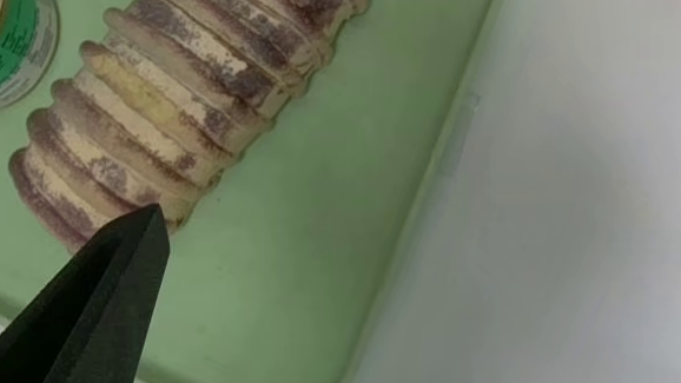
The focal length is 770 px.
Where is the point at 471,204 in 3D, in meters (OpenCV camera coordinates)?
(0.046, 0.005, 0.268)

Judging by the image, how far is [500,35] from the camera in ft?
0.916

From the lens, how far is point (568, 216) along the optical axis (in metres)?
0.259

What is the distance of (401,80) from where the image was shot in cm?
28.3

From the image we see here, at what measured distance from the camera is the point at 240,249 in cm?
28.3

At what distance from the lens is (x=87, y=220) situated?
262mm

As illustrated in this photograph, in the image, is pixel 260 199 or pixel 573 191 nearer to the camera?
pixel 573 191

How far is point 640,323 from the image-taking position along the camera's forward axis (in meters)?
0.245

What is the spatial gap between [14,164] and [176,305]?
0.074m

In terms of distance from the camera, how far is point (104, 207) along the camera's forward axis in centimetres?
26.0

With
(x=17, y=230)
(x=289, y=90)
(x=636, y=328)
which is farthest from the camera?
(x=17, y=230)

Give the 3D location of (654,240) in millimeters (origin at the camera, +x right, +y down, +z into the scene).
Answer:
(105, 17, 250)

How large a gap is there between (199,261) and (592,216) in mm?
142

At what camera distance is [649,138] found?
0.847ft

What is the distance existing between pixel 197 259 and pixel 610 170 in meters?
0.152

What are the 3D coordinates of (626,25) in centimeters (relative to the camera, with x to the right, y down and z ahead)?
(10.1, -5.8, 26.9)

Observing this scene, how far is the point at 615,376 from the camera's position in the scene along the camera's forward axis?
0.243 metres

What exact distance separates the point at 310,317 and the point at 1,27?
153 mm

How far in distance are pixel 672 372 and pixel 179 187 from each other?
175 mm

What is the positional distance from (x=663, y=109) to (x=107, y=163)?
0.617 ft

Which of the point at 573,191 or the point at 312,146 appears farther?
the point at 312,146

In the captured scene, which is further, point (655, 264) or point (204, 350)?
point (204, 350)

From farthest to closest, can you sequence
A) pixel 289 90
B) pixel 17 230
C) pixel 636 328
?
pixel 17 230
pixel 289 90
pixel 636 328
